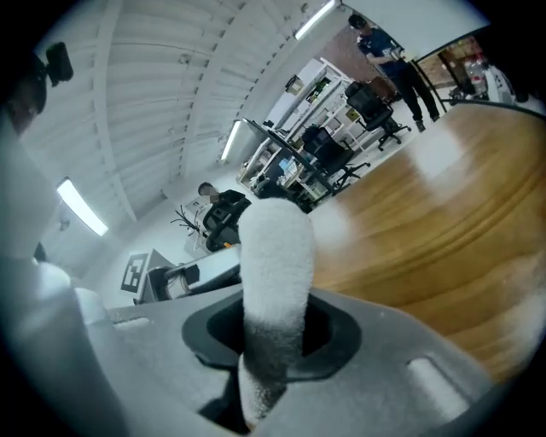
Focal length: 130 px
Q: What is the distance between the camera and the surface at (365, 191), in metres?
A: around 0.295 m
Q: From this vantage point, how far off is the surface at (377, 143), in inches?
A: around 73.9 in
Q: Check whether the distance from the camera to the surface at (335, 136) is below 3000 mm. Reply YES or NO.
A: YES
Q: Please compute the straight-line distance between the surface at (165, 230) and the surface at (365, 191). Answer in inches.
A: around 129.1 in
